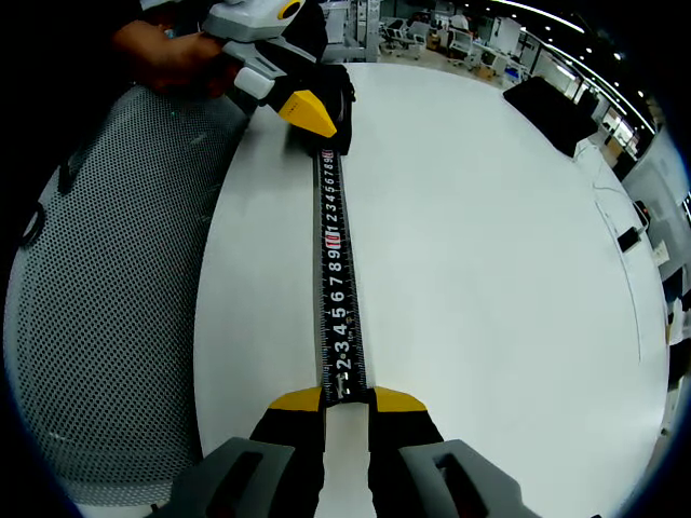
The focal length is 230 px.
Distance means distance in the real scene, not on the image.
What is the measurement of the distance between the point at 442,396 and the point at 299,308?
107 millimetres

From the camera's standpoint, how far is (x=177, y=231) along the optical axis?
0.520 feet

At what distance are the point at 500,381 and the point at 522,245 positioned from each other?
0.399 ft

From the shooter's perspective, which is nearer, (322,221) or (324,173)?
(322,221)

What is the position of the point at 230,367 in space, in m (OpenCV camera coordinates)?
(-0.076, 0.061, 0.124)

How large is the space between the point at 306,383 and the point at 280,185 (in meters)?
0.158

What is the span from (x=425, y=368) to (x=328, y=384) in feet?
0.202

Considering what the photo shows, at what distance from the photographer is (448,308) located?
0.142 metres

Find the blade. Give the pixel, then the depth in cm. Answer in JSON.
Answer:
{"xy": [336, 291], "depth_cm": 12.8}

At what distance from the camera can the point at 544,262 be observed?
0.157 meters

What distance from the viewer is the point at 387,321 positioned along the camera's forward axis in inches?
5.45

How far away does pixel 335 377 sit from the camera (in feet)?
0.351

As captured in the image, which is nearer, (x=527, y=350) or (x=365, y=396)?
(x=365, y=396)

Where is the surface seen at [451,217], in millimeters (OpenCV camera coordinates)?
(86, -45, 172)

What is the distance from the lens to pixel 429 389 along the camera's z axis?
0.397 ft

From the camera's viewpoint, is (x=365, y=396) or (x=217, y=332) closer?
(x=365, y=396)

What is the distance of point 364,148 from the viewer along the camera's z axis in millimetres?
204

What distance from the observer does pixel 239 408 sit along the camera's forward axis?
11.4 cm
